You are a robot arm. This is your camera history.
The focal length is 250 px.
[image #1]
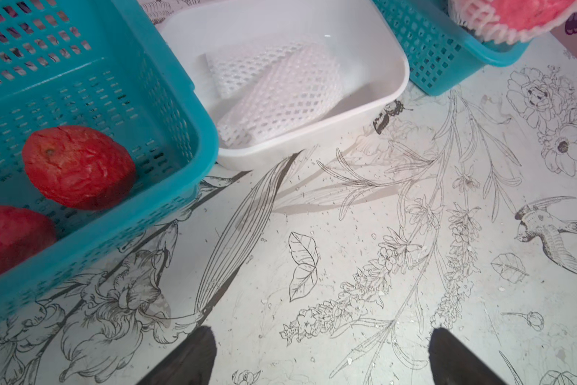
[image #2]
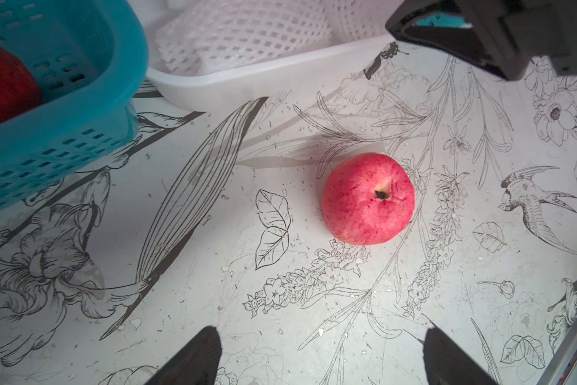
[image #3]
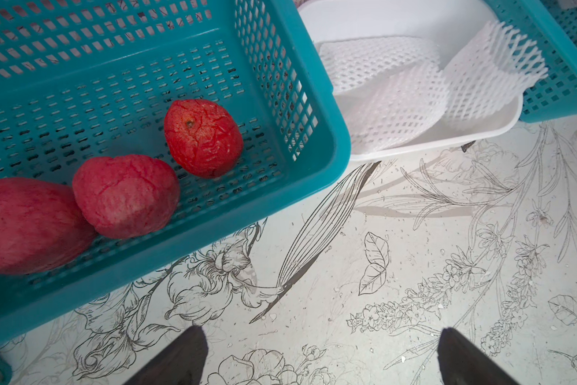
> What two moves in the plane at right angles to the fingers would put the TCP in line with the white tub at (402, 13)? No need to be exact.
The move is 0.09 meters right and 0.14 meters up.
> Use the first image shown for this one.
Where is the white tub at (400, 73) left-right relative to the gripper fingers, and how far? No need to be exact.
I'd say 0.09 meters right.
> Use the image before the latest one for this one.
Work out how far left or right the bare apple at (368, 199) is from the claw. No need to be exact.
Maybe 0.03 meters right.
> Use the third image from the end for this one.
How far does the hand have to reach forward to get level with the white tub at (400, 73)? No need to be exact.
Around 0.24 meters forward.
